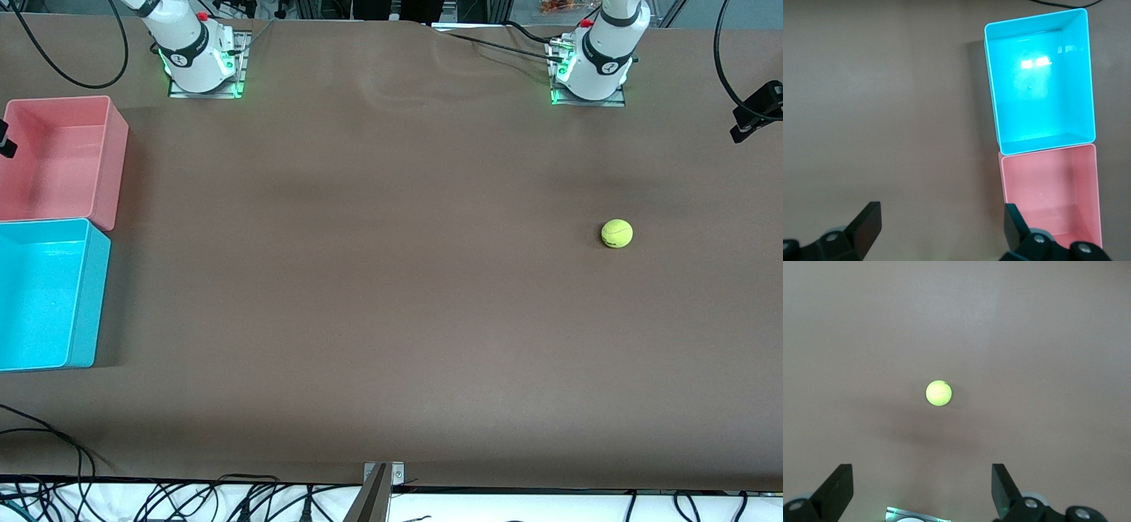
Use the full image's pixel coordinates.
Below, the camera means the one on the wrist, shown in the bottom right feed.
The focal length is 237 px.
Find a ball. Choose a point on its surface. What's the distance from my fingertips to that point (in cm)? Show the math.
Where the fingertips would meet: at (922, 467), depth ≈ 16.4 cm
Ball: at (940, 393), depth ≈ 59.3 cm
Ahead = object depth - fingertip depth = 59.3 - 16.4 = 42.9 cm
Right of the fingertips ≈ 1.6 cm
Down from the fingertips ≈ -2.4 cm
Distance = sqrt(ahead^2 + right^2 + down^2) = sqrt(42.9^2 + 1.6^2 + (-2.4)^2) = 43.0 cm
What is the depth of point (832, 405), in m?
0.664
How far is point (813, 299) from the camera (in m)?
0.626
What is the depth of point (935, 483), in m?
0.678
